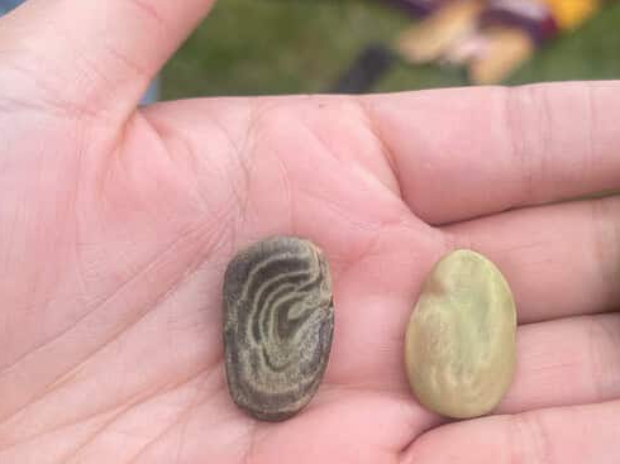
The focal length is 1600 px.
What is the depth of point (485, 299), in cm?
21.9
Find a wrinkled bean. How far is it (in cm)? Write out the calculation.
Position in the image: (276, 325)
Endpoints: (270, 420), (284, 235)
Size in the image = √((284 − 270)² + (420 − 235)²) = 186 px
True size ≈ 2.5 cm
Depth = focal length × true size ÷ size in the image = 1600 × 2.5 ÷ 186 = 21.5 cm
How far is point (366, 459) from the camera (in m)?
0.208
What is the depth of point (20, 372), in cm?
20.9
